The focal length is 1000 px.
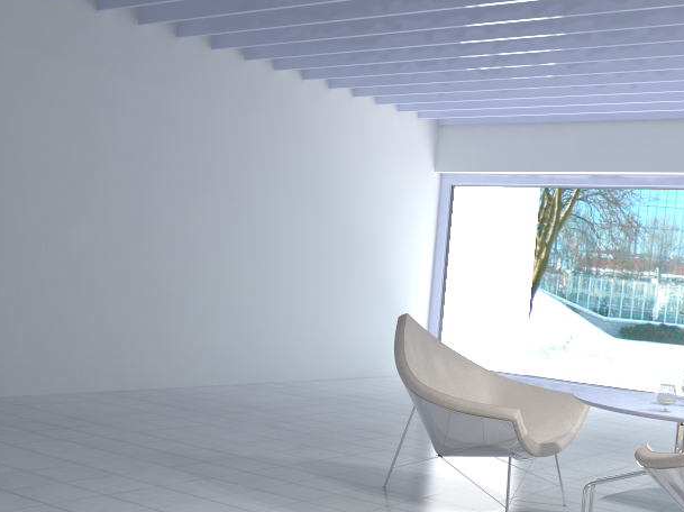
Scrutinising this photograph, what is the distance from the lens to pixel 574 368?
1070cm

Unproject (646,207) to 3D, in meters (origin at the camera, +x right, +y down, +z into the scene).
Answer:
(3.16, -0.50, 10.36)

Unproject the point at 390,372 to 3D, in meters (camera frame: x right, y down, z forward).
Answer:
(0.46, 1.10, 9.41)

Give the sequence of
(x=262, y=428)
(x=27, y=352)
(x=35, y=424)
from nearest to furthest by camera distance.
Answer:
1. (x=35, y=424)
2. (x=262, y=428)
3. (x=27, y=352)

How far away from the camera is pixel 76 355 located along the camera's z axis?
21.1 ft

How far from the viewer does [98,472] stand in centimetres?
409

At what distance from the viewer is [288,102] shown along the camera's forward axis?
801 cm

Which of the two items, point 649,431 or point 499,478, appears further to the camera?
point 649,431

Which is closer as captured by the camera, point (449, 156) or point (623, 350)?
point (449, 156)

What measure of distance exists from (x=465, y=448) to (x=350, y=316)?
5.07 m

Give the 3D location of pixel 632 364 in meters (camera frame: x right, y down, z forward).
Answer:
(3.03, 1.13, 10.32)

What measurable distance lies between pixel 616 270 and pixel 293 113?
4.28 m

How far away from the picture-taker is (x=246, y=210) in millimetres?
7680

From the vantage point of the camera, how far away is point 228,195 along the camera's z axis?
7.51 metres

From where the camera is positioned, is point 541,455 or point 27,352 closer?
point 541,455

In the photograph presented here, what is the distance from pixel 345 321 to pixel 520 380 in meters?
1.81

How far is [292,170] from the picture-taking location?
8.10 m

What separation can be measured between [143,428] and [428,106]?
15.7 ft

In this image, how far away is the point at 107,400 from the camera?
20.4ft

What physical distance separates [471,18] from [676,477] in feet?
13.1

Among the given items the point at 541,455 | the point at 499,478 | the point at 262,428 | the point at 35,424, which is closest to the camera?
the point at 541,455

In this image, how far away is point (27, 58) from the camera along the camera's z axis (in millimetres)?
6058

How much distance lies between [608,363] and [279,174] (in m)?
4.52
